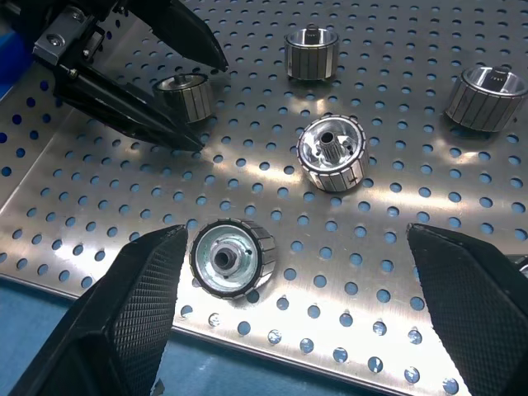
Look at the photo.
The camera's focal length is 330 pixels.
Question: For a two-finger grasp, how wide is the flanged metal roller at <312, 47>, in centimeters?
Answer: It's about 3.6cm across.

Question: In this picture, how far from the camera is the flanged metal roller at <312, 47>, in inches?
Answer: The depth is 8.5in.

